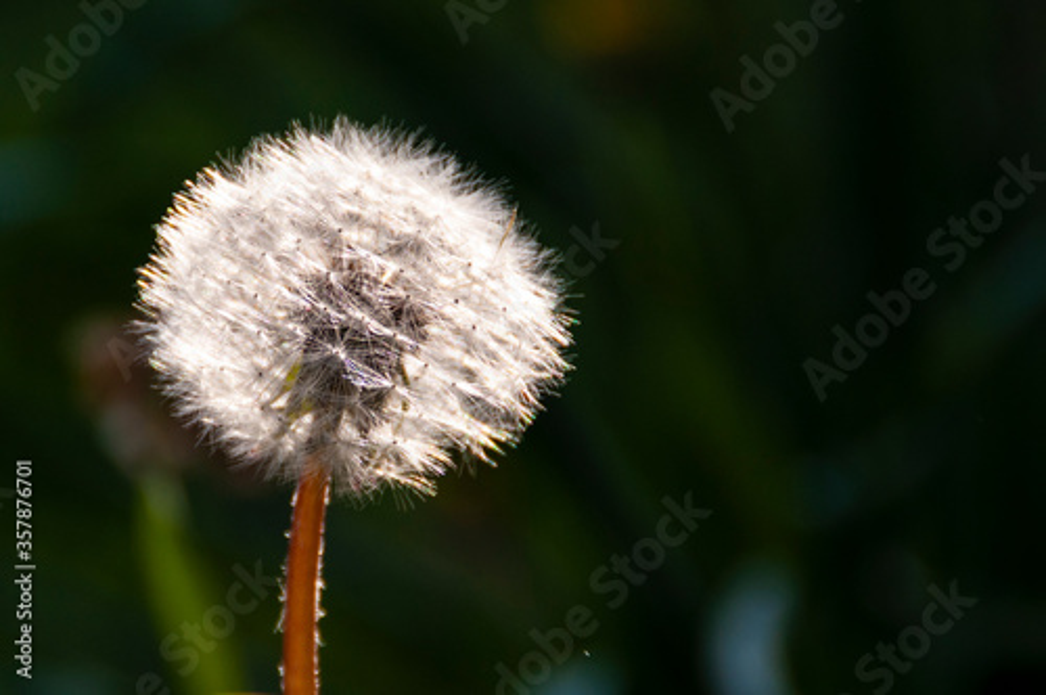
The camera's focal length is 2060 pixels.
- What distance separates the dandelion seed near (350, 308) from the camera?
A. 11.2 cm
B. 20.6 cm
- B. 20.6 cm
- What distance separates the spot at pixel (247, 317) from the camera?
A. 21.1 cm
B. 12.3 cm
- A. 21.1 cm
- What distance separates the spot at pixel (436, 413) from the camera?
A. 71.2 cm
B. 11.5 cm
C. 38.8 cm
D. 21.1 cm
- D. 21.1 cm
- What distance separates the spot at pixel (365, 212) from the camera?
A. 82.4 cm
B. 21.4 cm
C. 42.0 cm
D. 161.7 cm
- B. 21.4 cm
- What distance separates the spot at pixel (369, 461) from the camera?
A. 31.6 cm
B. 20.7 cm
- B. 20.7 cm
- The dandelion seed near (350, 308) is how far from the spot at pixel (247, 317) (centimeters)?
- 1.2 cm
